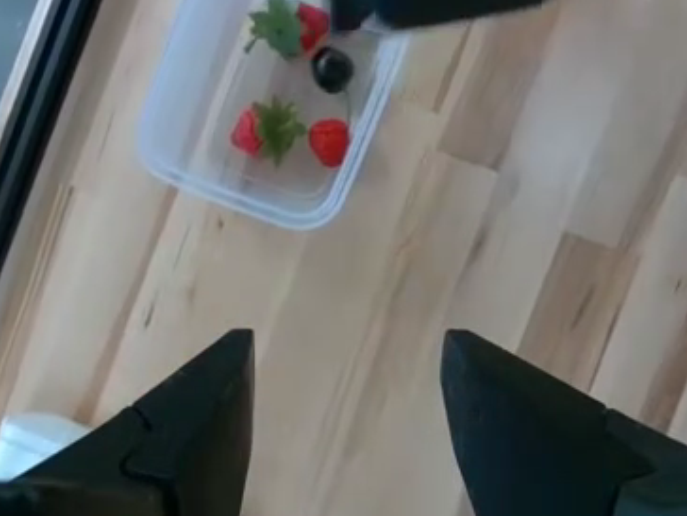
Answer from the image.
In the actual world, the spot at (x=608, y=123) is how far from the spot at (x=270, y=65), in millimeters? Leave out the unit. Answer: 200
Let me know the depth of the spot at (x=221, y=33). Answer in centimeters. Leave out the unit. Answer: 37.9
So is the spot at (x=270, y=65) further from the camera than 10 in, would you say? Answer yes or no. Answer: yes
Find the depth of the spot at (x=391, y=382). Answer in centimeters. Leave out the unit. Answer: 35.2
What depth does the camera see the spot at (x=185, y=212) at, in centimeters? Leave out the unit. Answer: 37.3
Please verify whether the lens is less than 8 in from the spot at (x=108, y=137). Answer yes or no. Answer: no
